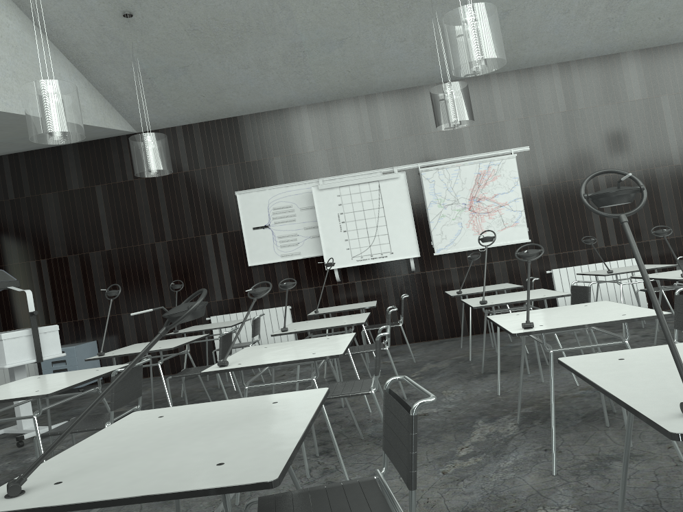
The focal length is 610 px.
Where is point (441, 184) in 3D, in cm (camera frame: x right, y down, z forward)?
(125, -89, 760)

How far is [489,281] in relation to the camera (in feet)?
25.2

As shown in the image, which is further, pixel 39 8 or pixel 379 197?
pixel 379 197

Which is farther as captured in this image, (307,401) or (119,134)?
(119,134)

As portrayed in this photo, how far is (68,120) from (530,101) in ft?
18.5

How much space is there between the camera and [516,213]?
24.8ft

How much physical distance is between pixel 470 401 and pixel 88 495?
11.2 ft

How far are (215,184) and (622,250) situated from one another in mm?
5243

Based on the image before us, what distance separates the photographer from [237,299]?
7.97m

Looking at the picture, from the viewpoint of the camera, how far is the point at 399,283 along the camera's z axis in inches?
306

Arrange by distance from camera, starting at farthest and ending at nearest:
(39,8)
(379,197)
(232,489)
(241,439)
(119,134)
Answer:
(119,134) > (379,197) > (39,8) > (241,439) > (232,489)

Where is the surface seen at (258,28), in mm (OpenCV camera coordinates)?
(-888, -2435, 6516)

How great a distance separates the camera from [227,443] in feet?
5.05

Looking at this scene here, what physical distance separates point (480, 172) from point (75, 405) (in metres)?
5.43

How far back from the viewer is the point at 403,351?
282 inches

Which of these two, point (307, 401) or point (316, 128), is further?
point (316, 128)

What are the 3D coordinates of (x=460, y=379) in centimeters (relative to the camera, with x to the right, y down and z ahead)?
(100, 104, 509)

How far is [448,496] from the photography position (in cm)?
269

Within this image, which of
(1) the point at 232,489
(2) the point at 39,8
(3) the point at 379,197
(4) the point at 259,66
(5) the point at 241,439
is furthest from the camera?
(3) the point at 379,197

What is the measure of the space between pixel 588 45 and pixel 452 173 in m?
2.26

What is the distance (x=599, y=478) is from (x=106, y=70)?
6.45 meters

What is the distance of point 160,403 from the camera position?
6040mm

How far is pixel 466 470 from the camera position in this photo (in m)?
2.97
